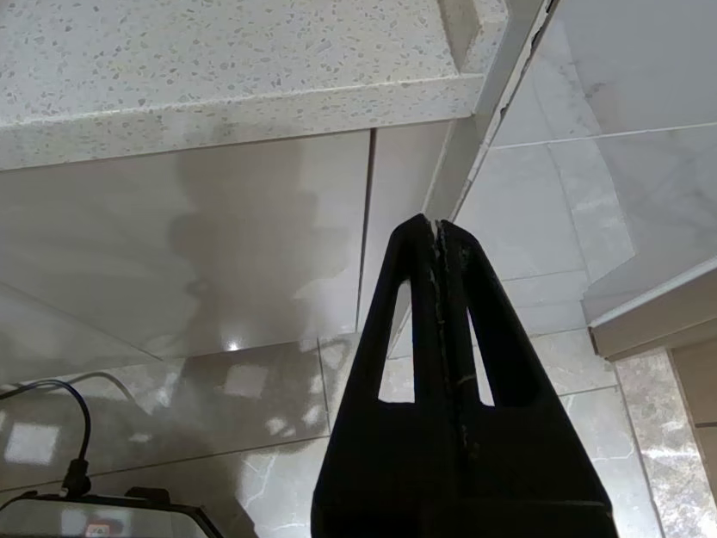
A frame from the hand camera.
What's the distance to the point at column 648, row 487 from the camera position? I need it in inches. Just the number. 36.3
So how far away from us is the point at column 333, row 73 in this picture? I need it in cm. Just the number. 27.3
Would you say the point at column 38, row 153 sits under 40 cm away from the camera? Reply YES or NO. YES.
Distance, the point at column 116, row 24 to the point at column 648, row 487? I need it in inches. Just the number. 40.1
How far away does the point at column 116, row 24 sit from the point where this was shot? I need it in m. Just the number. 0.281
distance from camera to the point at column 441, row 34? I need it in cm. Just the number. 28.0
